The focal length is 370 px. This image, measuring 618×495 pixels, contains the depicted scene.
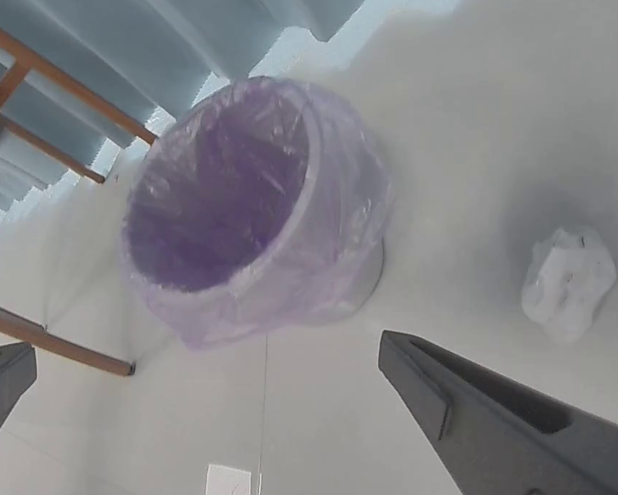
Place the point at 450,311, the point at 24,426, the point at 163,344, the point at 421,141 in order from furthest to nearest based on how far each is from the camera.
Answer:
1. the point at 24,426
2. the point at 163,344
3. the point at 421,141
4. the point at 450,311

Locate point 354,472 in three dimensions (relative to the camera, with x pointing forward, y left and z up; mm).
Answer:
(401, -59, -246)

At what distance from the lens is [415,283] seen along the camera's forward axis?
452 millimetres

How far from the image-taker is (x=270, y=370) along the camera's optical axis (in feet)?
1.633

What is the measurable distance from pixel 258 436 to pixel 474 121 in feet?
1.597

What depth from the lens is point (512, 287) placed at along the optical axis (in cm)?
39.4

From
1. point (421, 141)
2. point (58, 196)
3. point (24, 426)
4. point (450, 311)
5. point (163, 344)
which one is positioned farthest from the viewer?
point (58, 196)

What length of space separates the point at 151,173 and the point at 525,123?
45.1 cm

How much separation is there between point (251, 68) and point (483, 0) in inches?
17.68

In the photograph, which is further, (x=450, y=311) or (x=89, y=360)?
(x=89, y=360)

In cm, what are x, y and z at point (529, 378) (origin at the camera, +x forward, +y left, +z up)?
(35.6, -21.8, -13.2)

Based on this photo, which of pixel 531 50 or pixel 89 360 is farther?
pixel 89 360

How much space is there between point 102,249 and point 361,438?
679 millimetres

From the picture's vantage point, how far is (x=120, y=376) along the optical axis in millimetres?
584

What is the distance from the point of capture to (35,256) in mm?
931

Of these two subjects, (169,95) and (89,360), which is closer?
(89,360)

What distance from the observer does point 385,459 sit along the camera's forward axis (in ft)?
1.291

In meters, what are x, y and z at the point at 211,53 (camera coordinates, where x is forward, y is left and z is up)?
(0.623, 0.174, 0.363)

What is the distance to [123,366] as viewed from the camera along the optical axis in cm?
58.8

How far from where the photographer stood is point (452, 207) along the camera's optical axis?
459 millimetres

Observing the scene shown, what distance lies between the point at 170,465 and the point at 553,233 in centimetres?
57.2

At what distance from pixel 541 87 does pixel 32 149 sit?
45.39 inches

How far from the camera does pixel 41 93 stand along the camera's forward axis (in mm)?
688
